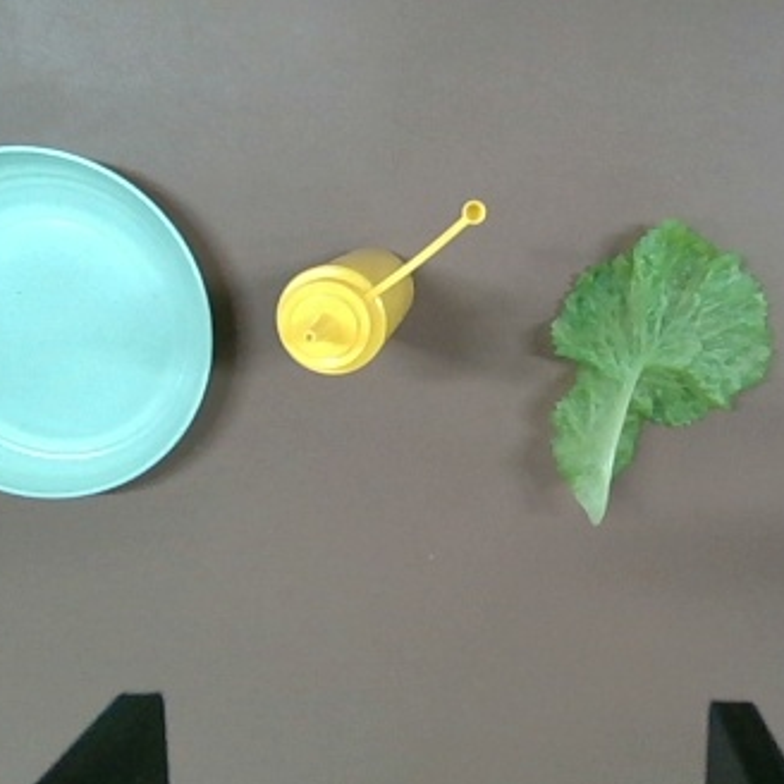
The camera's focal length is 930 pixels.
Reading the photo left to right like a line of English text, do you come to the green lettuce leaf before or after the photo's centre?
After.
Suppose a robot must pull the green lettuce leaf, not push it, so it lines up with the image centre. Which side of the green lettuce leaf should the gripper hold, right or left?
Left.
